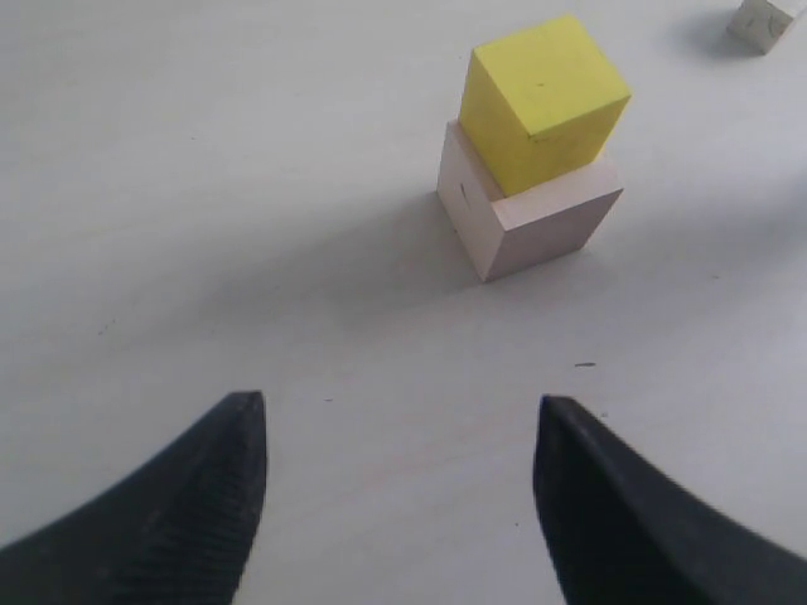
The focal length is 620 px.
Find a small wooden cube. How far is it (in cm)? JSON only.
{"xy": [531, 227], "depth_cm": 35.6}
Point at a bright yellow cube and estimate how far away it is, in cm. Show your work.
Position in the image: (545, 97)
Edge pixels: (466, 133), (616, 70)
Size in the image = √((616 − 466)² + (133 − 70)²) = 163 px
True size ≈ 8.6 cm
Depth = focal length × true size / size in the image = 620 × 8.6 / 163 = 32.7 cm
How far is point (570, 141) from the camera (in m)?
0.326
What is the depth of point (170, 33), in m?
0.495
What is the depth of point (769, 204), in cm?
45.0
